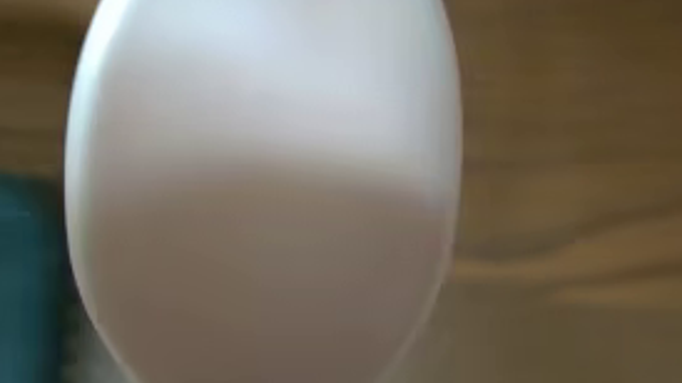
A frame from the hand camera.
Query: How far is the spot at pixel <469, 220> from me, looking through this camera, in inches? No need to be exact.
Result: 13 inches.
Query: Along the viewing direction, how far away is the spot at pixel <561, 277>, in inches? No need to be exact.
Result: 13 inches.
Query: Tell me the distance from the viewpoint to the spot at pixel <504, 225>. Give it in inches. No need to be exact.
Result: 13 inches.
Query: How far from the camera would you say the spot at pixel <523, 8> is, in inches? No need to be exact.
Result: 13 inches.
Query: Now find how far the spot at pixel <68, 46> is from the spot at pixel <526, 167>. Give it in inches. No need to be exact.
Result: 8 inches.
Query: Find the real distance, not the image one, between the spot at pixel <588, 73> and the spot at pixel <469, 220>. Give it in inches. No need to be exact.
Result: 3 inches.
